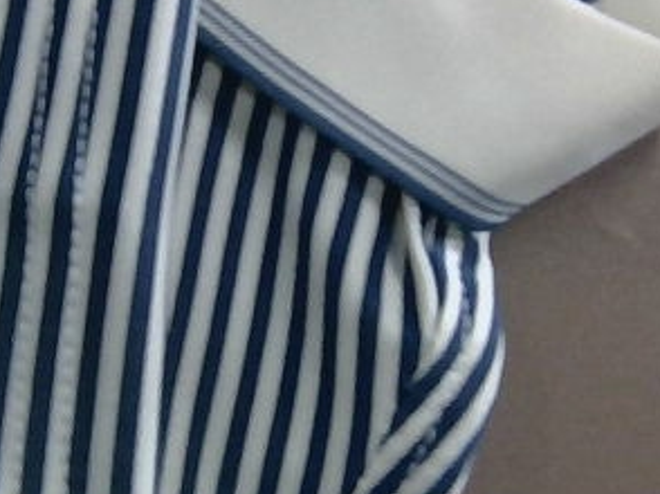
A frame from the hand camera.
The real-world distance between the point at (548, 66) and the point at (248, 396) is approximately 0.067 meters.
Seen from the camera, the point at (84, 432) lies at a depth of 0.140 meters.
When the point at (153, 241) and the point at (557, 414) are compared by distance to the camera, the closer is the point at (153, 241).
